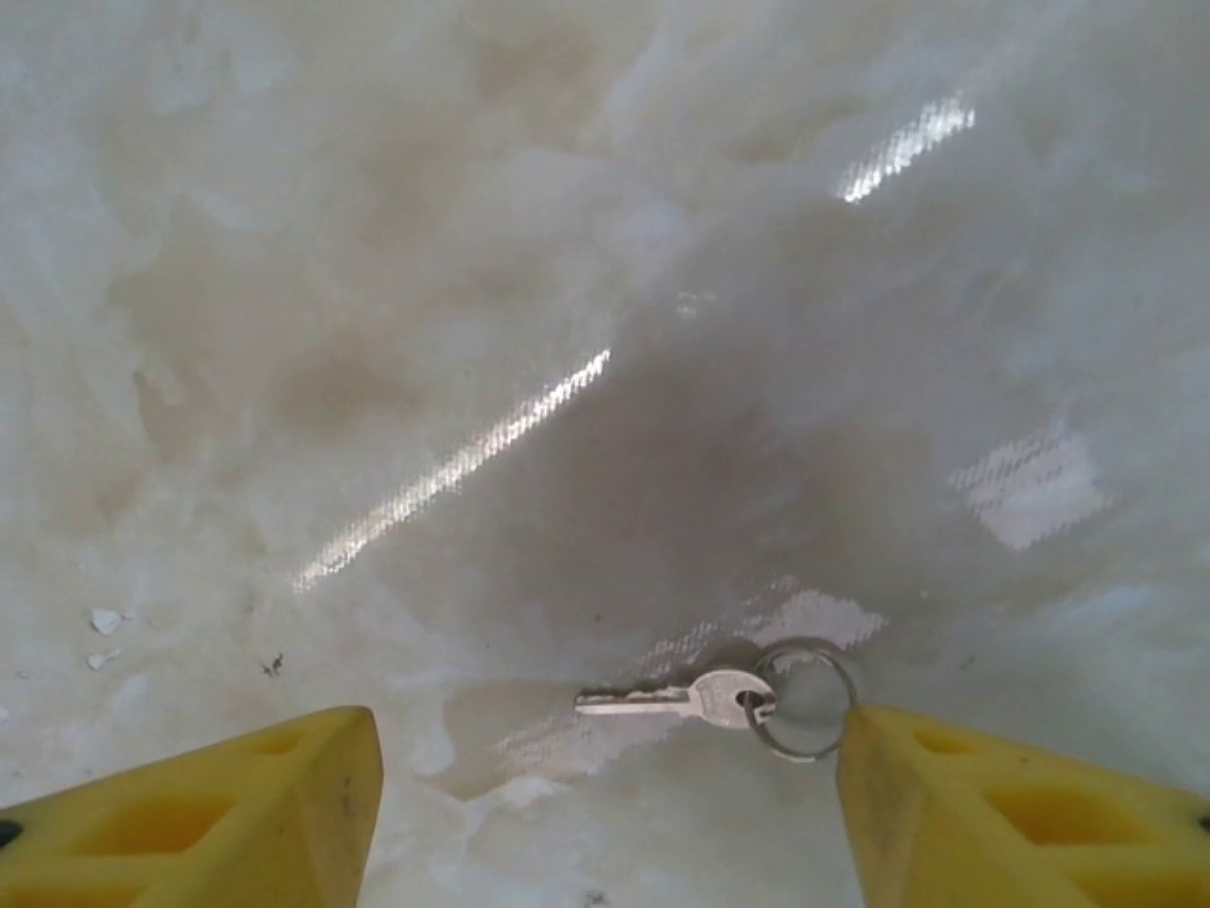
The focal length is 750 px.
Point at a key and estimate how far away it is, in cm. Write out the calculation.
Pixel: (715, 695)
Edges: (577, 698), (774, 698)
Size in the image = 774 - 577 = 197 px
Real size ≈ 3.9 cm
Depth = focal length * real size / size in the image = 750 * 3.9 / 197 = 14.8 cm
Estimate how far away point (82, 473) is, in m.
0.162
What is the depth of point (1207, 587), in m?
0.122
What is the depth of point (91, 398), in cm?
15.6
